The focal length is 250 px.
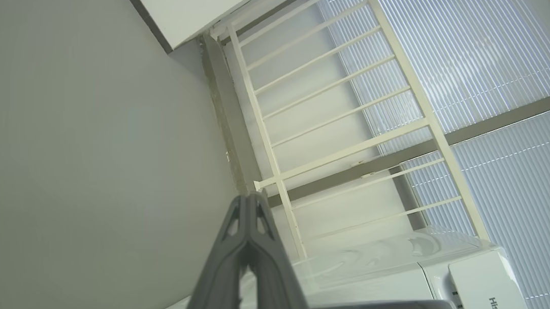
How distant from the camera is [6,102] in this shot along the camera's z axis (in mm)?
504

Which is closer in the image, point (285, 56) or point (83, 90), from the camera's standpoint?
point (83, 90)

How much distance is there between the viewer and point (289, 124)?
52.08 inches

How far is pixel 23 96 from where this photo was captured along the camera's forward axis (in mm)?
541

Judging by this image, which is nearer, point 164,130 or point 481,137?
point 164,130

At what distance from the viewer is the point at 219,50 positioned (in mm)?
1512

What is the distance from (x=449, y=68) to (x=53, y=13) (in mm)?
1847

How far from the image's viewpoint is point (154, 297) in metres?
0.664

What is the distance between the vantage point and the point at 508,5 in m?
1.402

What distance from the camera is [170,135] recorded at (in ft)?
3.243

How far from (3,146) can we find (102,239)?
0.305 metres

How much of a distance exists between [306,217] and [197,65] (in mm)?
1084

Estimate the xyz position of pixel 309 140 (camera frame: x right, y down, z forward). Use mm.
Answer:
(171, -72, 1287)

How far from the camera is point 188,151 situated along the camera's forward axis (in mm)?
1058

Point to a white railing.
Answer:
(336, 108)

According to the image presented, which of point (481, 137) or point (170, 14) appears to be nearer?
point (170, 14)

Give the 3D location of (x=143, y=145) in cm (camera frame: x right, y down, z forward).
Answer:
(-46.3, -3.0, 83.7)

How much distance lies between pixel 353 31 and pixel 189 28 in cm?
81.7
